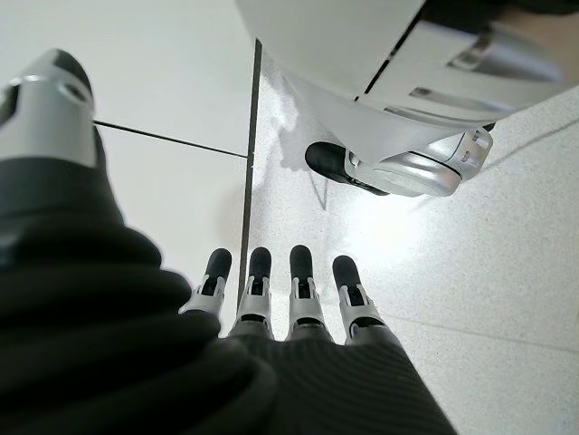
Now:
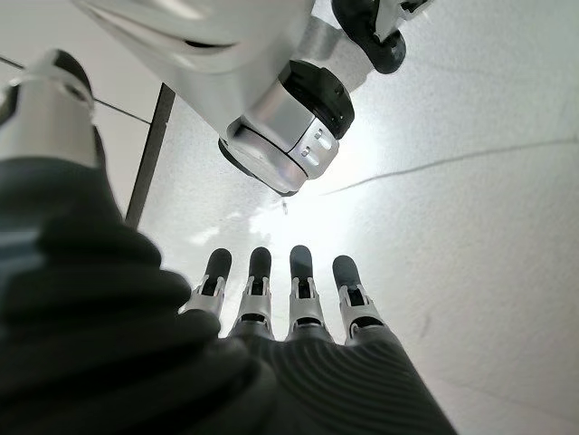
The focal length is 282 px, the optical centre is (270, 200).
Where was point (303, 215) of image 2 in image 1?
[406, 210]
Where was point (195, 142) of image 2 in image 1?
[283, 163]
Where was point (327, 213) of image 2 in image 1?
[432, 203]
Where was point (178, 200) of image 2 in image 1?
[278, 220]
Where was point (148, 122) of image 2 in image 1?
[244, 156]
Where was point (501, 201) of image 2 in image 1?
out of view
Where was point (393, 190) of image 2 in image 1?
[507, 164]
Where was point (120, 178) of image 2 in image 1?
[231, 210]
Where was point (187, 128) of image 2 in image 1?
[274, 152]
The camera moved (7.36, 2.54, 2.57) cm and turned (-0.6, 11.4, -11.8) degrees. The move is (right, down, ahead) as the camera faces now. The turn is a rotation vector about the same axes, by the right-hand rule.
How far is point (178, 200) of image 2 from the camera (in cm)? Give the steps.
Same point in image 1: (278, 220)
Lens distortion: small
With the camera's turn undone = (278, 220) rotated by (0.6, -11.4, 11.8) degrees = (218, 213)
Shift in x = 218 - 178 = 40 px
Pixels from centre = 218 - 270 = -52 px
Depth = (focal length * move right - pixels from centre * move ahead) / shift = (282 * 7.36 - (-52) * 2.57) / 40 = (2075.52 - (-133.64)) / 40 = 2209.16 / 40 = 55.2 cm
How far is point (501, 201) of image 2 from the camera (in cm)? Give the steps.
Same point in image 1: out of view, so can't triangulate
Depth: about 56.3 cm
